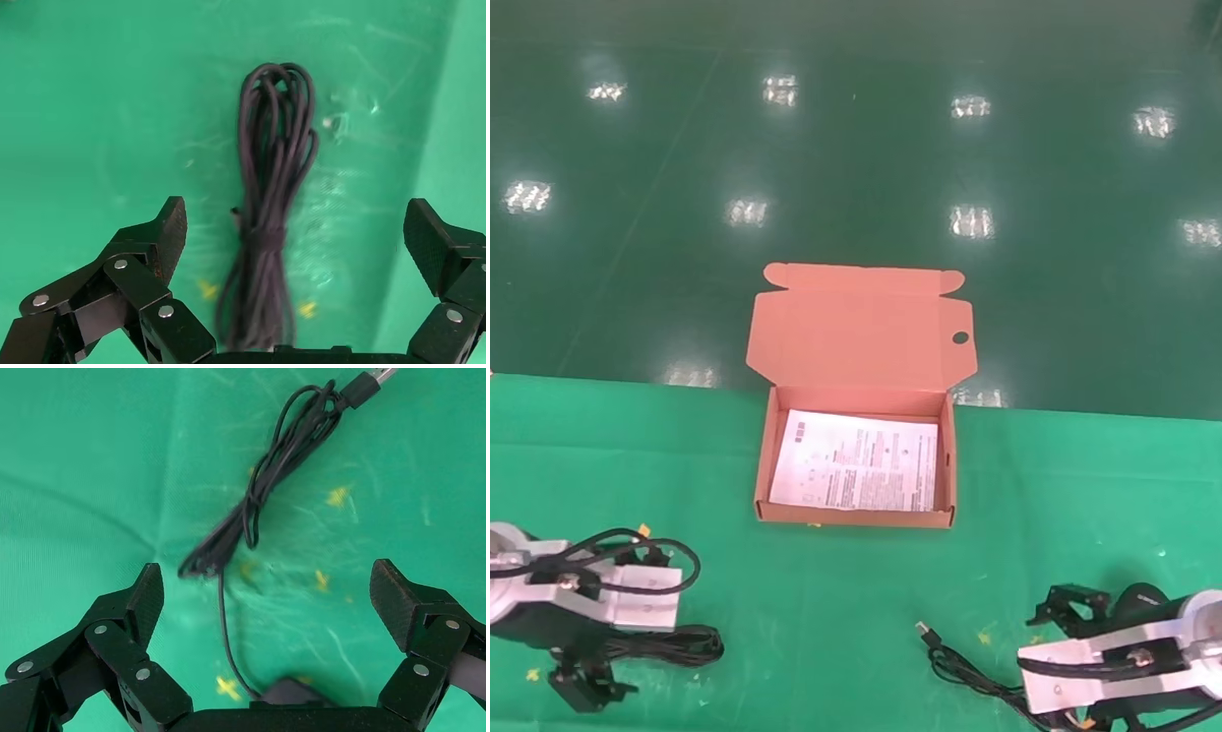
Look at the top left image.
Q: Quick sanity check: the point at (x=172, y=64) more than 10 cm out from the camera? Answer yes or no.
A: Yes
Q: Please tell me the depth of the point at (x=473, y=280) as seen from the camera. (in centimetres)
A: 9.1 cm
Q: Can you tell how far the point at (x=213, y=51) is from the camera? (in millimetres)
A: 201 mm
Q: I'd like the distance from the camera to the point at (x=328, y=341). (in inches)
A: 8.7 in
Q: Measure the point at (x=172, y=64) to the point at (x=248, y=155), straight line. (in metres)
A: 0.070 m
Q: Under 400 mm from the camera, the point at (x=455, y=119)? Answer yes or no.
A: Yes
